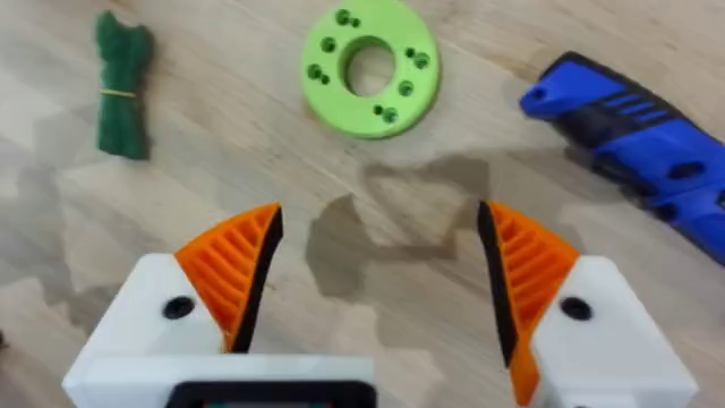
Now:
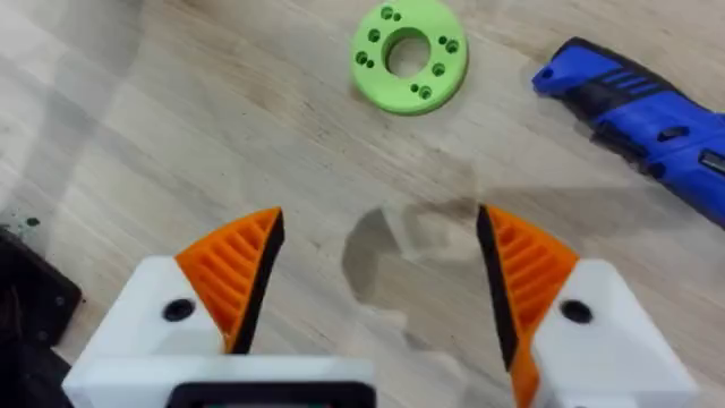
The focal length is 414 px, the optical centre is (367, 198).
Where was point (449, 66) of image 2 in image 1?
[418, 84]
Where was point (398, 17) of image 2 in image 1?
[356, 23]
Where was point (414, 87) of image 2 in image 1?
[377, 109]
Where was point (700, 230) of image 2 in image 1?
[707, 275]
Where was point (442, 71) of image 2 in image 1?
[410, 90]
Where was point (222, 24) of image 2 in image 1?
[150, 25]
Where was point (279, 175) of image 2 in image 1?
[222, 207]
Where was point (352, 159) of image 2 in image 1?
[308, 189]
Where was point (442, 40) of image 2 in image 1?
[409, 52]
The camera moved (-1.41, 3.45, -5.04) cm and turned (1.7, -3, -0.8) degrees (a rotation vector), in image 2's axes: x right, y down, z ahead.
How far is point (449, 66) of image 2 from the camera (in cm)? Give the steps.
Same point in image 1: (418, 84)
Lens distortion: small
With the camera's turn undone = (418, 84) rotated by (-1.7, 3, 0.8) degrees = (441, 97)
Disparity in y = 97 - 66 = 31 px
Pixels from centre = 97 - 198 = -101 px
Depth = (focal length × move down - pixels from centre × move ahead) / disparity = (414 × 3.45 - (-101) × (-5.04)) / 31 = (1428.3 - 509.04) / 31 = 919.26 / 31 = 29.7 cm
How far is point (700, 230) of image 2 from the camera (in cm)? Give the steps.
Same point in image 1: (707, 275)
Lens distortion: small
With the camera's turn undone = (707, 275) rotated by (-1.7, 3, 0.8) degrees = (746, 297)
Disparity in y = 297 - 230 = 67 px
Pixels from centre = 297 - 198 = 99 px
Depth = (focal length × move down - pixels from centre × move ahead) / disparity = (414 × 3.45 - 99 × (-5.04)) / 67 = (1428.3 - (-498.96)) / 67 = 1927.26 / 67 = 28.8 cm
